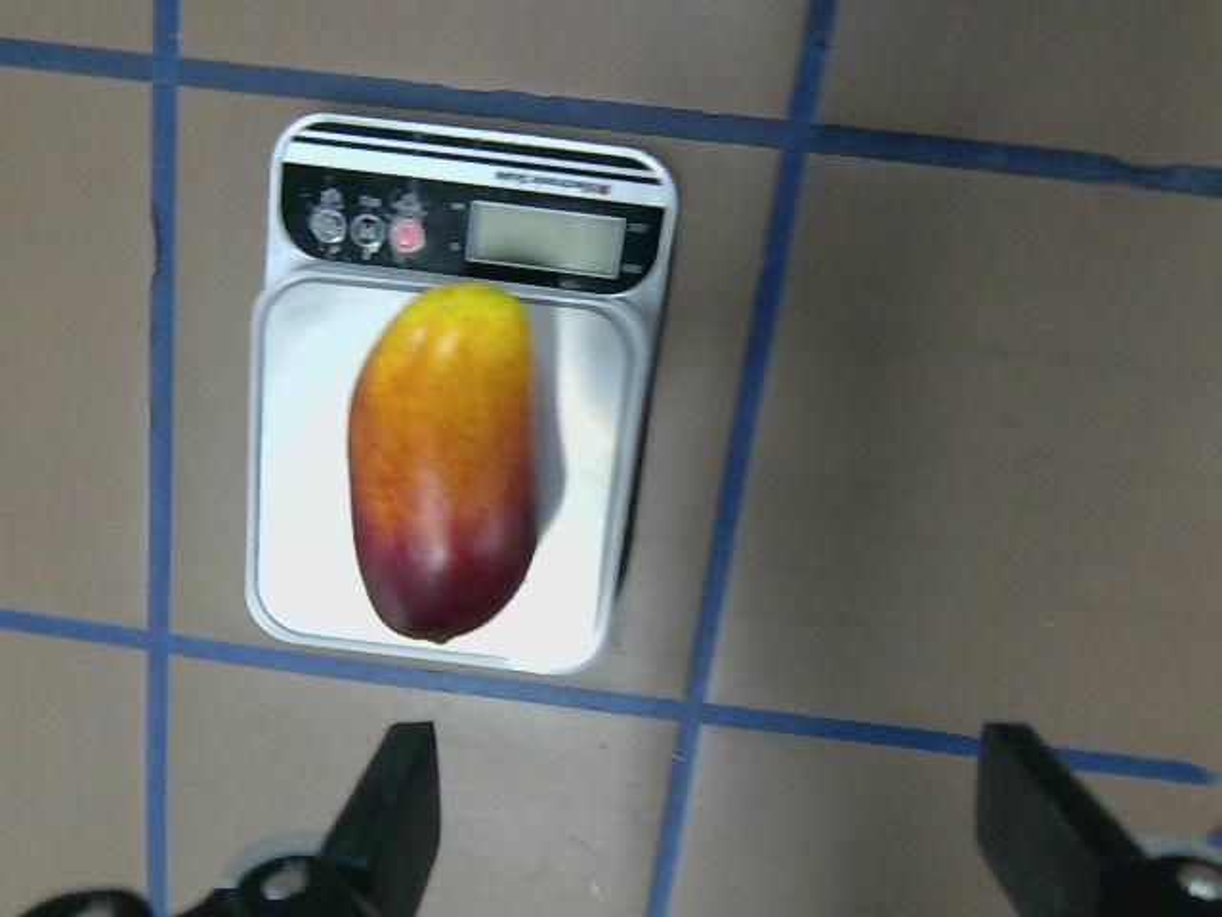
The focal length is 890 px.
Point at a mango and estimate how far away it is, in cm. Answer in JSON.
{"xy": [440, 415], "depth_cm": 27.3}
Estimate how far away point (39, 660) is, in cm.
39.2
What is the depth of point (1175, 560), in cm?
36.1
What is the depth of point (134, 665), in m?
0.391
